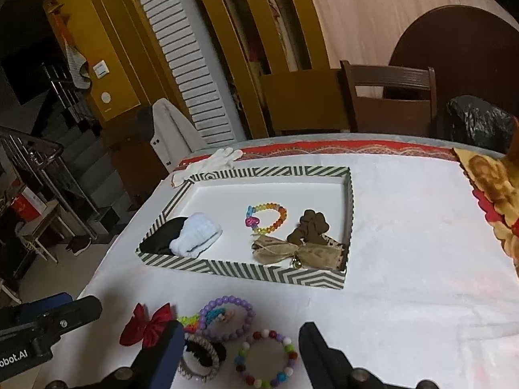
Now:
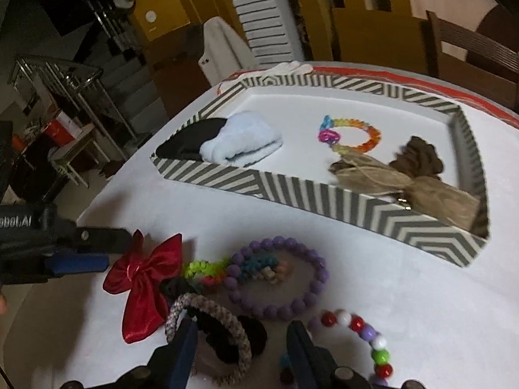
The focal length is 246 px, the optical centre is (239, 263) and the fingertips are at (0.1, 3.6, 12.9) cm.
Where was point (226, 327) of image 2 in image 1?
[202, 346]
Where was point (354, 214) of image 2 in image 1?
[264, 275]
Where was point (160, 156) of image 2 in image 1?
[143, 251]
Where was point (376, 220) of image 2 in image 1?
[277, 276]
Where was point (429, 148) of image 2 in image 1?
[317, 216]
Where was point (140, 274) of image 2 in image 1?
[148, 329]
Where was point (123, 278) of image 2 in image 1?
[136, 334]
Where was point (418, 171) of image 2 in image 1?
[306, 237]
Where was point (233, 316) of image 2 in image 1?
[204, 339]
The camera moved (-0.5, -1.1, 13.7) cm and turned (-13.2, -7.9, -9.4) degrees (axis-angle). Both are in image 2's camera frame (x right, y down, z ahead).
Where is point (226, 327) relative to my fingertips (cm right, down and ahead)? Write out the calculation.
In image 1: (202, 346)
Lens distortion: too large to triangulate
Estimated depth: about 13.1 cm
Right of the camera = (x - centre x) * depth / focal length = (226 - 239) * 13.1 / 246 = -0.7 cm
Down from the camera = (y - centre y) * depth / focal length = (327 - 263) * 13.1 / 246 = 3.4 cm
From the fingertips = (right, down, depth) - fingertips = (-0.7, 3.4, 13.1) - (0.1, 3.6, 12.9) = (-0.8, -0.2, 0.2) cm
Between the fingers? yes
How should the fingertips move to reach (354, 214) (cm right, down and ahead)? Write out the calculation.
In image 1: (264, 275)
Lens distortion: too large to triangulate
Estimated depth: about 15.9 cm
Right of the camera: about 8.2 cm
Down from the camera: about -3.5 cm
From the fingertips = (right, down, depth) - fingertips = (8.2, -3.5, 15.9) - (0.1, 3.6, 12.9) = (8.1, -7.1, 3.0) cm
Between the fingers? no
